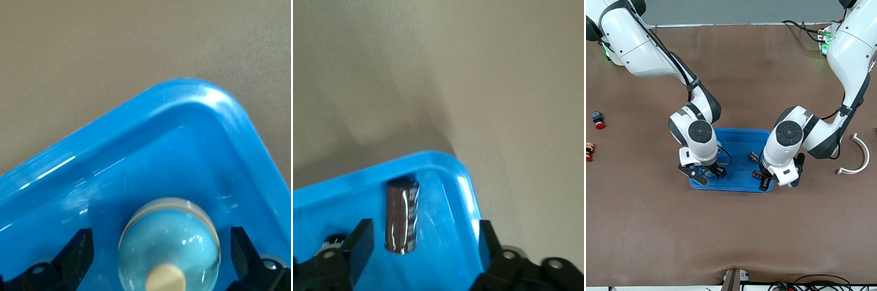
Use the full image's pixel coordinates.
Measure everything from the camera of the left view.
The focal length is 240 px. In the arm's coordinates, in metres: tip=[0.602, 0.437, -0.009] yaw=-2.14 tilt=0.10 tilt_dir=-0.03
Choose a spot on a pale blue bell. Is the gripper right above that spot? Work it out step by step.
Pale blue bell: pixel (168, 242)
Going straight down, the gripper lands at: (161, 231)
Offset right in the image ≈ 0.008 m
Offset up in the image ≈ 0.011 m, after correcting for the viewing angle (in raw pixels, the point is below the landing spot)
Image right, in the arm's axes = (cos(yaw), sin(yaw)) = (cos(-2.14), sin(-2.14)) = (-0.539, -0.842)
Image up, in the arm's axes = (-sin(yaw), cos(yaw)) = (0.842, -0.539)
Move = offset right × image right + offset up × image up = 0.008 × (-0.539, -0.842) + 0.011 × (0.842, -0.539) = (0.005, -0.013) m
New position = tip + move = (0.602, 0.437) + (0.005, -0.013) = (0.607, 0.424) m
Distance to move = √(0.005² + (-0.013)²) = 0.014 m
Lined up (within 0.02 m)? 0.014 < 0.02, so yes
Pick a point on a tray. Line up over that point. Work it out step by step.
Tray: pixel (236, 121)
Going straight down, the gripper lands at: (161, 231)
Offset right in the image ≈ 0.044 m
Offset up in the image ≈ 0.074 m
Image right, in the arm's axes = (cos(yaw), sin(yaw)) = (cos(-2.14), sin(-2.14)) = (-0.539, -0.842)
Image up, in the arm's axes = (-sin(yaw), cos(yaw)) = (0.842, -0.539)
Move = offset right × image right + offset up × image up = 0.044 × (-0.539, -0.842) + 0.074 × (0.842, -0.539) = (0.039, -0.077) m
New position = tip + move = (0.602, 0.437) + (0.039, -0.077) = (0.641, 0.360) m
Distance to move = √(0.039² + (-0.077)²) = 0.086 m
Lined up to begin with (within 0.02 m)? 0.086 ≥ 0.02, so no
